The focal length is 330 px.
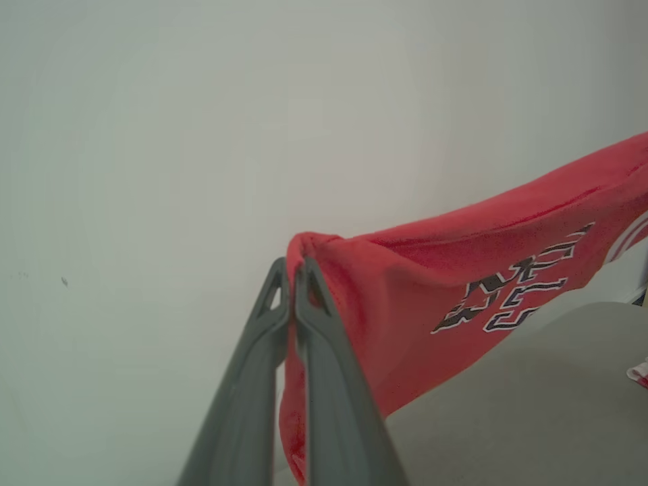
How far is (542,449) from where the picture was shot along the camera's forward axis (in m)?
0.362

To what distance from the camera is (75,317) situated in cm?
26.7

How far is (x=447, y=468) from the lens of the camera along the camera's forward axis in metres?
0.346

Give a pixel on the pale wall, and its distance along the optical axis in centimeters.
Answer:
[59,168], 24.2 centimeters

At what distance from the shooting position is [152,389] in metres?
0.317

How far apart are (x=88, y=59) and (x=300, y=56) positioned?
0.196m

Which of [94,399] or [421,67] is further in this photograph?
[421,67]

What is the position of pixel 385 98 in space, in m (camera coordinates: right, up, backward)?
(0.074, 0.176, -0.411)

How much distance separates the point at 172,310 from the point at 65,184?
5.88 inches

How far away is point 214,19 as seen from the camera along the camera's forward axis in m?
0.286

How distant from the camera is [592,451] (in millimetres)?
354

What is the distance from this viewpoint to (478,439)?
1.245 ft

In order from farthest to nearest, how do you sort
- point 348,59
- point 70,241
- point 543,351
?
point 543,351 → point 348,59 → point 70,241

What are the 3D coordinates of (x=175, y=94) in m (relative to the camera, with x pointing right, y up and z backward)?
(-0.132, 0.133, -0.281)

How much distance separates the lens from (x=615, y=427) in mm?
384

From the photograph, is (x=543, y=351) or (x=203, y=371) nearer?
(x=203, y=371)

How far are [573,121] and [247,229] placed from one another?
655mm

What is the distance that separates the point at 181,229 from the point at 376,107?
0.271 meters

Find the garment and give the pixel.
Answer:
[464, 269]
